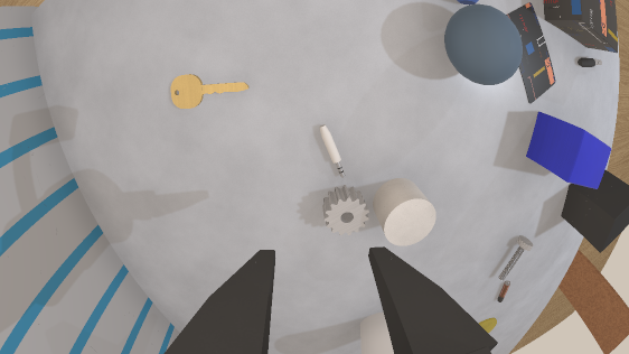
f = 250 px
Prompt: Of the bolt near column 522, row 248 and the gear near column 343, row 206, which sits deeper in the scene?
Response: bolt

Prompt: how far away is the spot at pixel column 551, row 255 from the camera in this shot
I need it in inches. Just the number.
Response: 10.9

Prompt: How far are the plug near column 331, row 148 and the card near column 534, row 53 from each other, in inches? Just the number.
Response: 8.6

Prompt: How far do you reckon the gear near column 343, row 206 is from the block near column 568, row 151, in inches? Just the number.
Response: 8.3

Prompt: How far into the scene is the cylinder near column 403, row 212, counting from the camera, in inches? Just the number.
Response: 6.8

